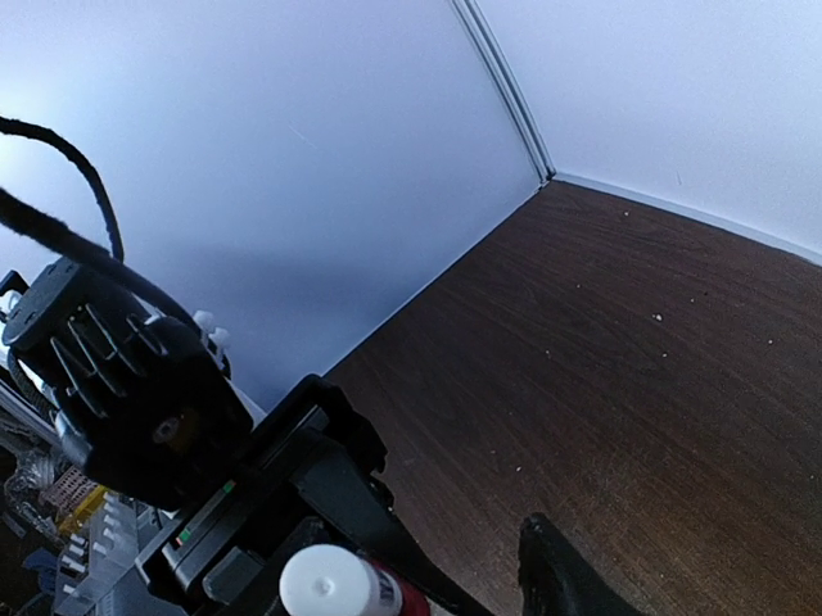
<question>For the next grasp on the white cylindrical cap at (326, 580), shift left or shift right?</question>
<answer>Left for the white cylindrical cap at (326, 580).</answer>
